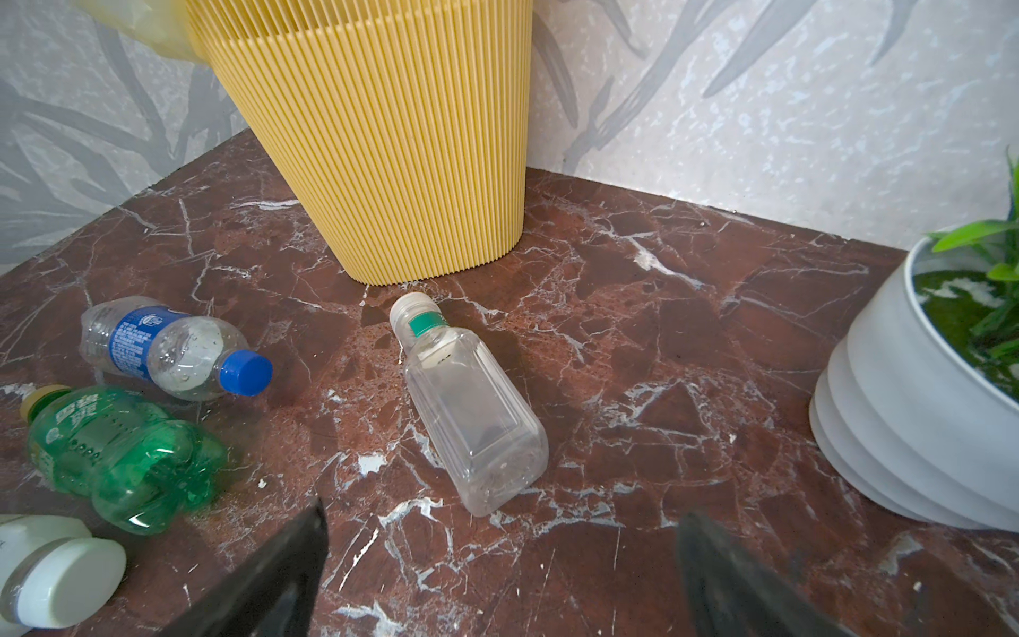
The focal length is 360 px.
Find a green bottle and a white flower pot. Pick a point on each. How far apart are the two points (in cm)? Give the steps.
Green bottle: at (111, 449), depth ≈ 21.3 cm
White flower pot: at (914, 425), depth ≈ 16.4 cm
Difference in the image plane ≈ 42.1 cm
Depth difference = 21.3 - 16.4 = 4.9 cm
Total distance = √(difference in the image plane² + depth difference²) = √(42.1² + 4.9²) = 42.4 cm
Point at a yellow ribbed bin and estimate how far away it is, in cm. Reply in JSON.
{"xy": [377, 91], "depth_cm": 22.0}
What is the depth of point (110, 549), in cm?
21.8
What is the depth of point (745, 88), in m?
0.327
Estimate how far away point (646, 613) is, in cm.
19.5
